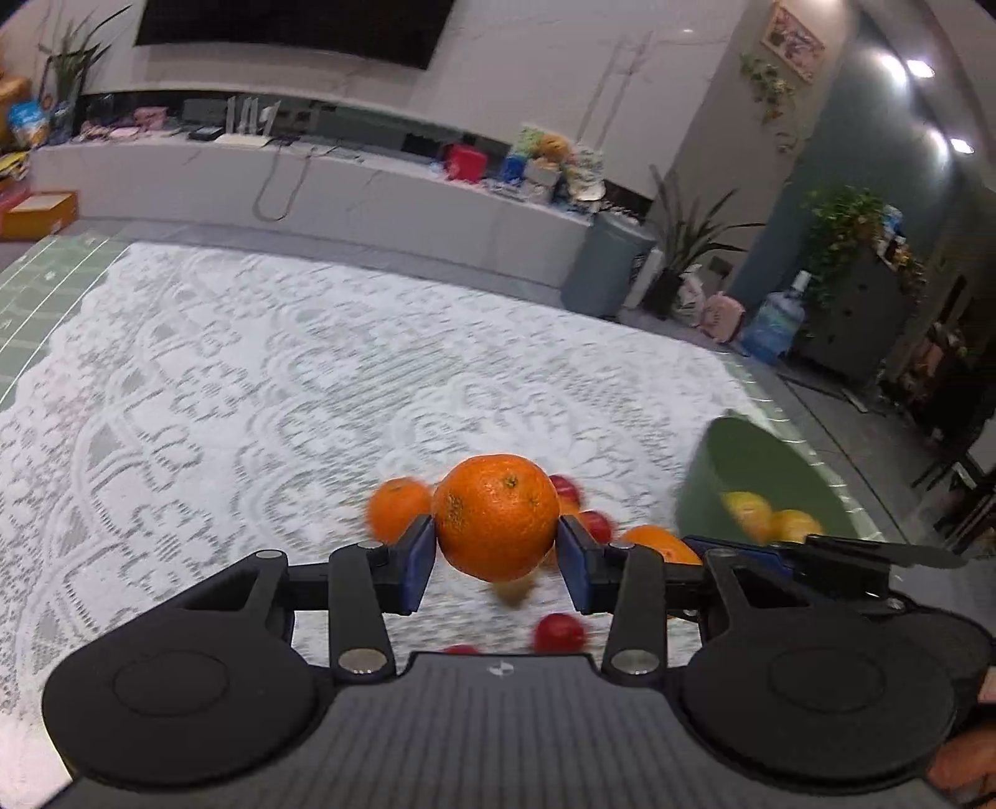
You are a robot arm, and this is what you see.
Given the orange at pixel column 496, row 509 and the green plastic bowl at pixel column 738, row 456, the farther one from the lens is the green plastic bowl.
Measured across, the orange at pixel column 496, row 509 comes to 40 millimetres.
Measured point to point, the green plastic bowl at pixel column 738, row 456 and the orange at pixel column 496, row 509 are 353 millimetres apart.
